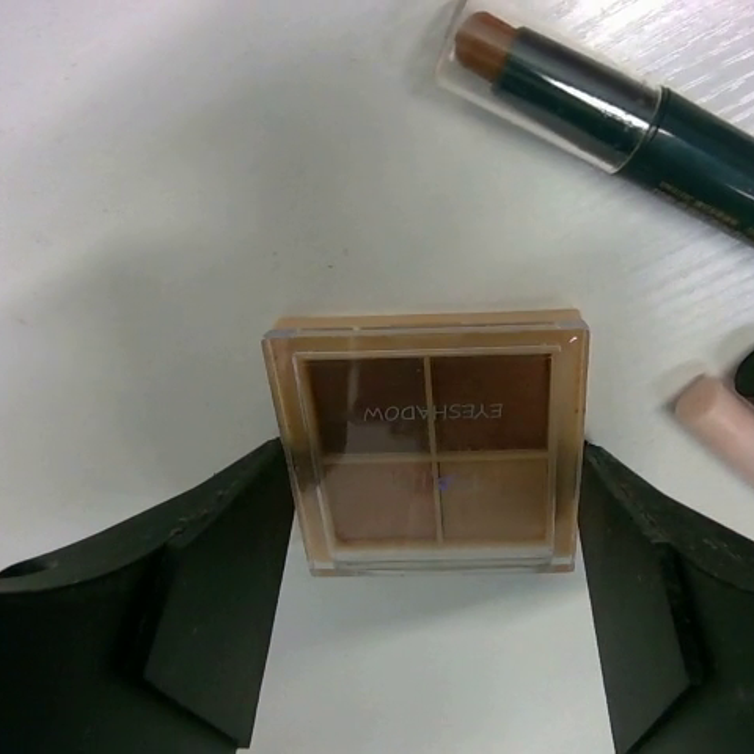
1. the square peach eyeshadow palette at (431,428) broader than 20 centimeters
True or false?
false
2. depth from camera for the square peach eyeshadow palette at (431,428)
around 0.134 meters
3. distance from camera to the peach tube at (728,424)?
around 0.139 meters
